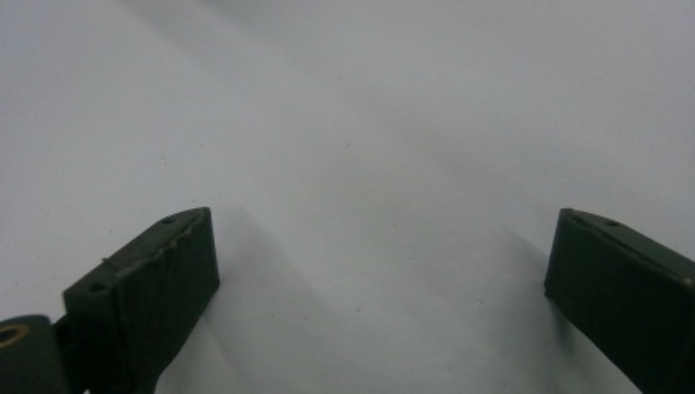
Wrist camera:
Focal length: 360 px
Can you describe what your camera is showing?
Two dark gripper fingers stand apart over a plain, pale surface with a few small specks and soft shadows, and nothing is between them.
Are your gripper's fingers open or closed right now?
Your gripper's fingers are open, with a wide gap between them.
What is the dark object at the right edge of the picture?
One of the gripper's fingers
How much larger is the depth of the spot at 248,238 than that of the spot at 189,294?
1.3 inches
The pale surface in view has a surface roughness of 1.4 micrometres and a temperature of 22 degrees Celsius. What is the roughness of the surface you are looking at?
1.4 micrometres
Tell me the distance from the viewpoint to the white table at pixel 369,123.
4.9 inches
